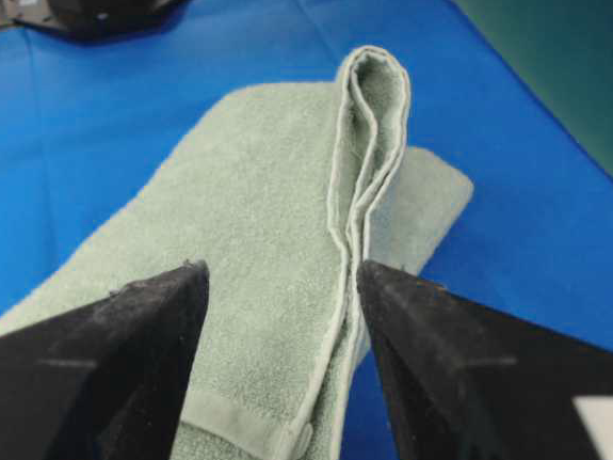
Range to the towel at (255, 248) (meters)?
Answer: 0.406
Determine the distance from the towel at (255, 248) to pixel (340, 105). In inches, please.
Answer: 4.1
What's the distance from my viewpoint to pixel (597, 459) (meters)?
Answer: 0.077
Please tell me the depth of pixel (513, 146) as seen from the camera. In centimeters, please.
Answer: 55.6
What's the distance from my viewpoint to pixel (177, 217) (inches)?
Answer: 17.1
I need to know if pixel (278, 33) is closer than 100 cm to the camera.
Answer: Yes
